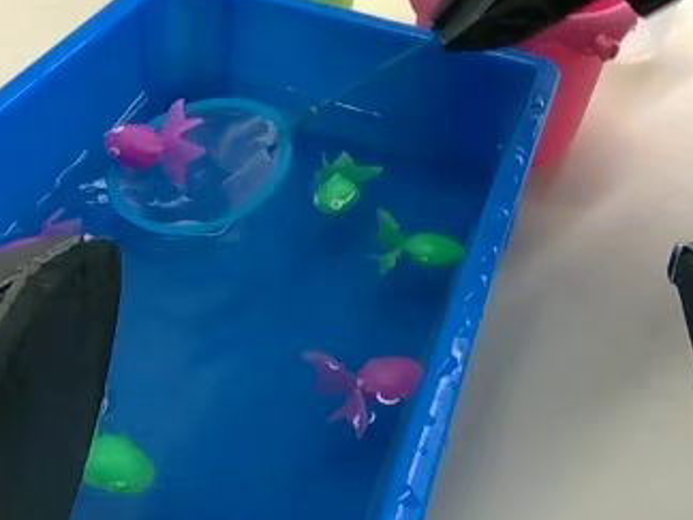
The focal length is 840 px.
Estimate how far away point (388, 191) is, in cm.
35.0
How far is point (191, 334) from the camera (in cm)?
28.1
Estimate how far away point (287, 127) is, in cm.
36.7
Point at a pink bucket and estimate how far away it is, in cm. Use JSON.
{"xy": [578, 46], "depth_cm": 30.2}
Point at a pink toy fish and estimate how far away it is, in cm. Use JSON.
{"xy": [135, 144], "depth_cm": 33.0}
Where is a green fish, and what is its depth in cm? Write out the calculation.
Pixel: (430, 249)
Edges: (379, 241), (454, 241)
Size in pixels = 454 - 379 = 75 px
True size ≈ 2.9 cm
Depth = focal length · true size / size in pixels = 840 · 2.9 / 75 = 32.5 cm
